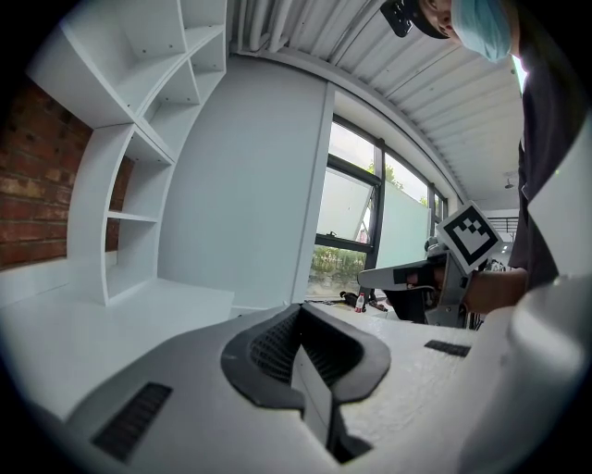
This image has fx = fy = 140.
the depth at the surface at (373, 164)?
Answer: approximately 1670 mm
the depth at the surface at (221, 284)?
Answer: approximately 826 mm
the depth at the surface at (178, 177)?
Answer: approximately 704 mm
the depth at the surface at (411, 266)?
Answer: approximately 135 mm
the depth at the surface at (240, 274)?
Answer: approximately 868 mm
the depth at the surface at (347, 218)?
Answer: approximately 1518 mm
